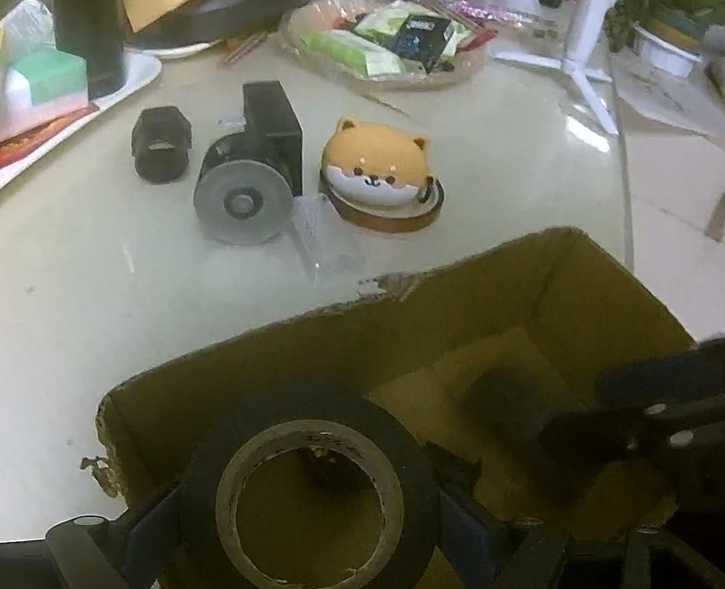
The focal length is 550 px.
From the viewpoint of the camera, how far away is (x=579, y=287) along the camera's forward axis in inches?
10.55

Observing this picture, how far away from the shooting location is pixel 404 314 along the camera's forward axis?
23.7 cm

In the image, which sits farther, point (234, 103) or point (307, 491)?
point (234, 103)

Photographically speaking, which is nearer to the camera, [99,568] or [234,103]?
[99,568]

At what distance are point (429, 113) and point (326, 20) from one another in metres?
0.227

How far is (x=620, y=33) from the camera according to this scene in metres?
1.377

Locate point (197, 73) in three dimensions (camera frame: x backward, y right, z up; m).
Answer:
(-0.507, -0.161, 0.230)

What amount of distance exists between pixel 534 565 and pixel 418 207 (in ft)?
1.008

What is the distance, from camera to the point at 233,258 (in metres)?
0.326

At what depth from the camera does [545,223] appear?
15.92 inches

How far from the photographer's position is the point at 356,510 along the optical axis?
0.719 feet

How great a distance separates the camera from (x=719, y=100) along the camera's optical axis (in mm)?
1385

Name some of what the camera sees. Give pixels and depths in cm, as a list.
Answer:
- black tape roll (309, 514): 21.5 cm

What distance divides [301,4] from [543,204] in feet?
1.269

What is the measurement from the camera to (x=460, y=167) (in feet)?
1.436

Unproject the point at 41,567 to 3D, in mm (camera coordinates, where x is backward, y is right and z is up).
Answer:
(-76, -57, -47)

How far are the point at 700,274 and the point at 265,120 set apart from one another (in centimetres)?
123.6

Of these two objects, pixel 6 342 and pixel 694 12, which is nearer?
pixel 6 342
